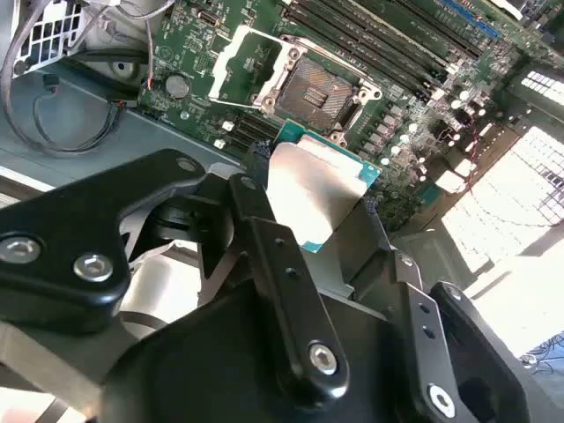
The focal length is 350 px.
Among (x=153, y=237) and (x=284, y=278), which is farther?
(x=153, y=237)

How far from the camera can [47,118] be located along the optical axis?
0.259 m

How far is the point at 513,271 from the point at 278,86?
235 mm

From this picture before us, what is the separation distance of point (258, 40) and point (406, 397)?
0.287 meters

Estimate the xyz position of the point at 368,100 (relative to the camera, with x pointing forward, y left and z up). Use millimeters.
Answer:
(316, -80, 99)

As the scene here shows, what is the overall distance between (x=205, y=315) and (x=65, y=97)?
0.985ft

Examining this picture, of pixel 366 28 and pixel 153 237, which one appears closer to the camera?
pixel 153 237

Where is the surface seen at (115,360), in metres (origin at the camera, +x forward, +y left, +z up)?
(0.060, 0.029, -0.026)

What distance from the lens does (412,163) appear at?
13.80 inches

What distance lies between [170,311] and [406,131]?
1.038 feet

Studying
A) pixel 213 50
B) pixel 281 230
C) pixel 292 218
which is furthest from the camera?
pixel 213 50

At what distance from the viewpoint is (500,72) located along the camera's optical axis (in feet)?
0.982

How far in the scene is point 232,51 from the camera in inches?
9.79

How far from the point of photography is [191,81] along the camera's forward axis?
1.018ft

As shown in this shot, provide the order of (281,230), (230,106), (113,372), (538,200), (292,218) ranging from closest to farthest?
(113,372), (281,230), (292,218), (538,200), (230,106)

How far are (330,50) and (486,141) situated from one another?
0.544ft

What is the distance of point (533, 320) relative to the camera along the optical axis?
1.741ft

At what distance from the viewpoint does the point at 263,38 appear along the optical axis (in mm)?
289

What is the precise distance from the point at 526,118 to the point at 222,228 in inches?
11.92

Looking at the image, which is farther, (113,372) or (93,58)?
(93,58)

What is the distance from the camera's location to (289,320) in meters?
0.067

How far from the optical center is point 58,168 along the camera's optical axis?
22.8 centimetres

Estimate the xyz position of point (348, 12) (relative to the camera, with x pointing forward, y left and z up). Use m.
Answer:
(0.273, -0.053, 0.155)
